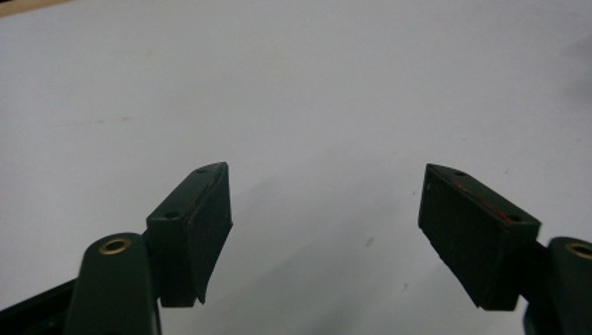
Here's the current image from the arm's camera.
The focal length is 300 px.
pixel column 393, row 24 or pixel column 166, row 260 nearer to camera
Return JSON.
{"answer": "pixel column 166, row 260"}

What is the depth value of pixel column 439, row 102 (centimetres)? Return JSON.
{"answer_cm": 19}

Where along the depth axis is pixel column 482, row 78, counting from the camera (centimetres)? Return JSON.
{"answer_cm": 21}

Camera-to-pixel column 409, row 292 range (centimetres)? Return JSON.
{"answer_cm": 12}

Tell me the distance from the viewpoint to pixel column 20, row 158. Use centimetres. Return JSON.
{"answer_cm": 16}

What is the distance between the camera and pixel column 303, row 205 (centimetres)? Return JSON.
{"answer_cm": 14}

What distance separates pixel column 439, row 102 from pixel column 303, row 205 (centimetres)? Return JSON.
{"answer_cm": 11}

